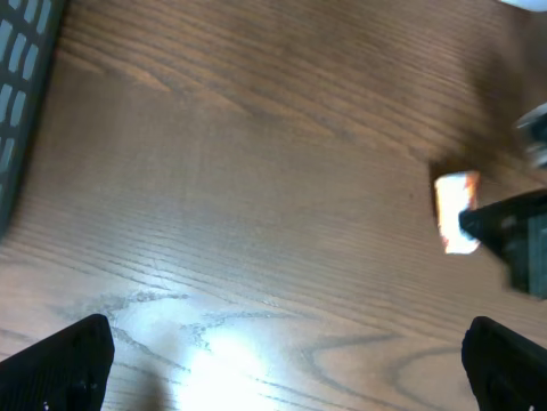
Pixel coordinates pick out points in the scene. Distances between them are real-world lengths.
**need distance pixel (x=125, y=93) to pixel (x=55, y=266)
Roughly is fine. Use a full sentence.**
The actual distance between pixel (x=125, y=93) and pixel (x=55, y=266) is close to 17 centimetres.

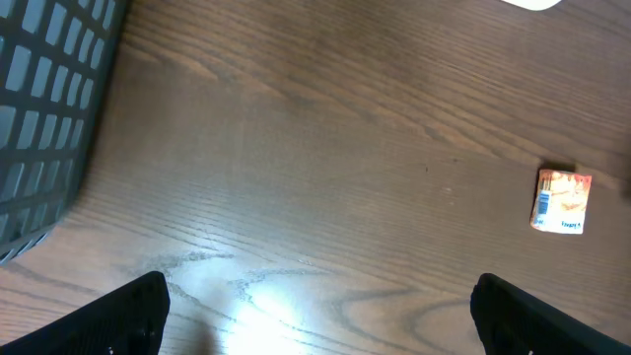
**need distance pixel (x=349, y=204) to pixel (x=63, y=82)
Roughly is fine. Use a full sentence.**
The actual distance between pixel (x=349, y=204) and pixel (x=63, y=82) is close to 29 centimetres.

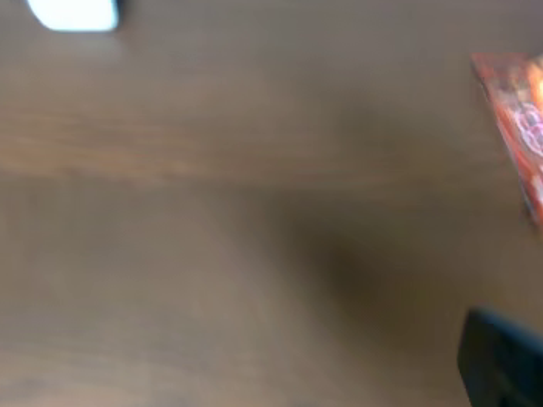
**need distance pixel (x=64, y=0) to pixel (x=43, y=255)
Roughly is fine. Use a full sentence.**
The actual distance between pixel (x=64, y=0) and pixel (x=43, y=255) is close to 26 centimetres.

